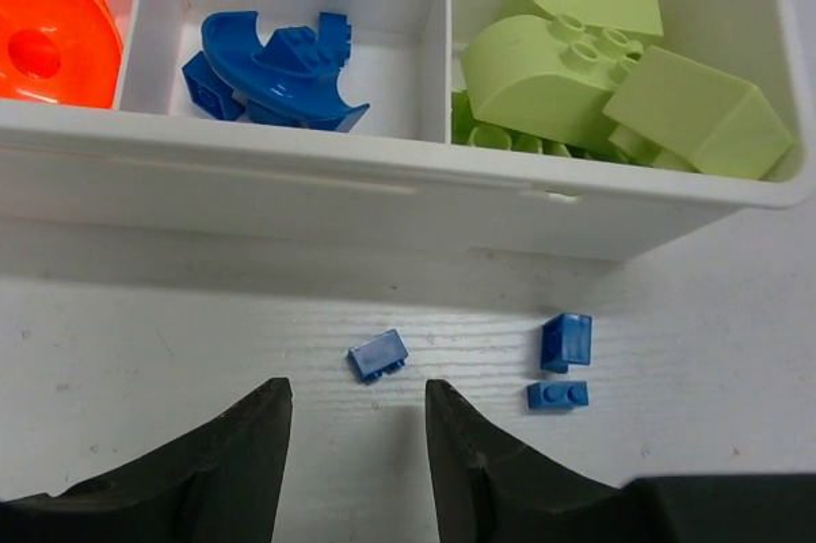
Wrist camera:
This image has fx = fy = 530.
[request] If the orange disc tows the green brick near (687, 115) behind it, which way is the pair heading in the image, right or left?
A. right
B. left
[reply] B.
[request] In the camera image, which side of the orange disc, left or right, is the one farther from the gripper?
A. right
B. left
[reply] B.
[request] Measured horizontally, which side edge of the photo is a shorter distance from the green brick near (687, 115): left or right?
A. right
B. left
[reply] A.
